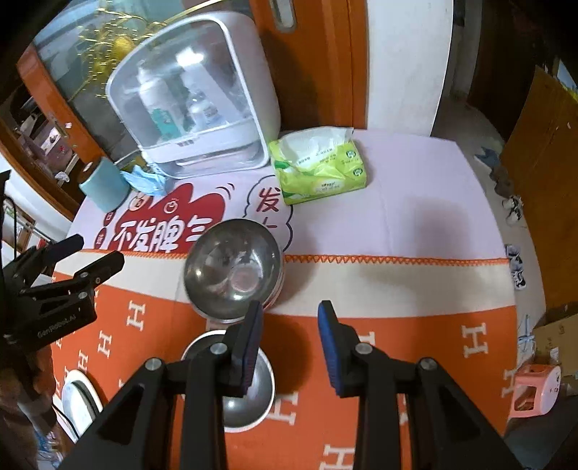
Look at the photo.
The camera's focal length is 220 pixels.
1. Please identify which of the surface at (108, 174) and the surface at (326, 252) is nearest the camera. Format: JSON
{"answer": "surface at (326, 252)"}
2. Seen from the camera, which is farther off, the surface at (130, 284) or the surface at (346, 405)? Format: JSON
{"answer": "surface at (130, 284)"}
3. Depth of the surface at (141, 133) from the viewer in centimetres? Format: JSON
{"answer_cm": 30.4}
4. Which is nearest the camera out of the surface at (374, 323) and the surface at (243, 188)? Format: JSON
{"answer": "surface at (374, 323)"}
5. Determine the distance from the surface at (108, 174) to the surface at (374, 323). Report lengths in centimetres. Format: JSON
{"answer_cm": 61.6}
